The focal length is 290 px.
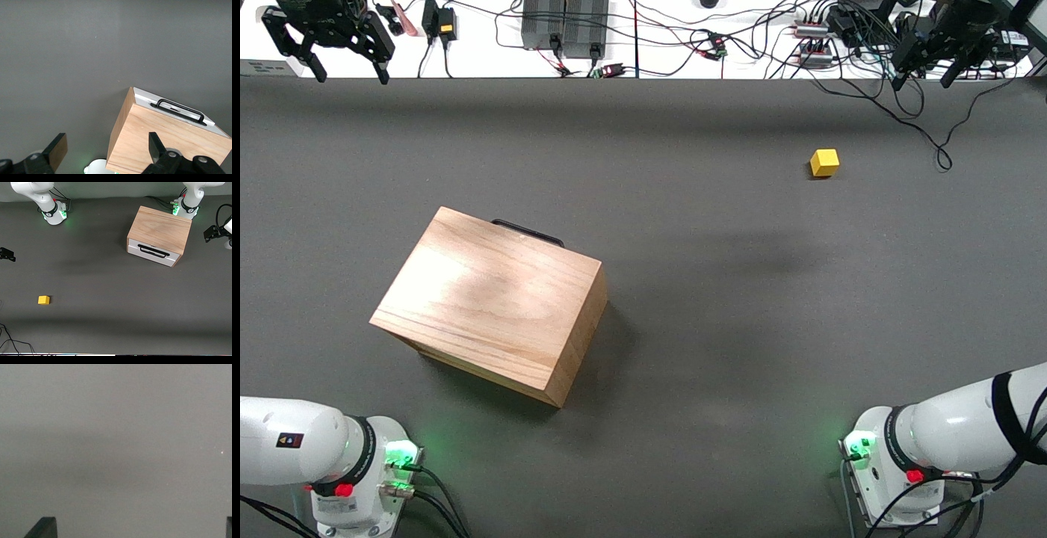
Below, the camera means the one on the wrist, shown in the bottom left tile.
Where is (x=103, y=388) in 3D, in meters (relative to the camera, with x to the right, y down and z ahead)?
(-0.023, -0.116, 0.539)

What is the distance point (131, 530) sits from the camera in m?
0.619

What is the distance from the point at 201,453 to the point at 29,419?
13.32 inches

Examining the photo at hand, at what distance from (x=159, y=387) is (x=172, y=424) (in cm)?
7.4

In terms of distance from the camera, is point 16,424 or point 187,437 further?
point 16,424

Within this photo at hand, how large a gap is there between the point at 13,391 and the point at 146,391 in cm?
25.4

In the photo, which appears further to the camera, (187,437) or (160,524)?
(160,524)

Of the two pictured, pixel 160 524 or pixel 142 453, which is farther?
pixel 160 524

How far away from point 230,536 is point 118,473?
1.485 feet

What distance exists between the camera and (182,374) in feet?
1.665

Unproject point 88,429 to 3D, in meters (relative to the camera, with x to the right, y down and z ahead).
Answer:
(-0.052, -0.042, 0.567)

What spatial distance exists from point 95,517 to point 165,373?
326 millimetres

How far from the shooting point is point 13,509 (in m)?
0.646

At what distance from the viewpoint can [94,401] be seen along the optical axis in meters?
0.549

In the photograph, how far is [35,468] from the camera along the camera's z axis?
0.610 metres

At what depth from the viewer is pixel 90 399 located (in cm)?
54.9

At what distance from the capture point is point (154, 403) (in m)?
0.532

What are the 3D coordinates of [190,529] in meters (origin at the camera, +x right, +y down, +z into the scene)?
(0.155, 0.162, 0.598)

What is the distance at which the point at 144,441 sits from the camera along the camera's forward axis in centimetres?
55.7

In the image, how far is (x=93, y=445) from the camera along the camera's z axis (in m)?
0.576
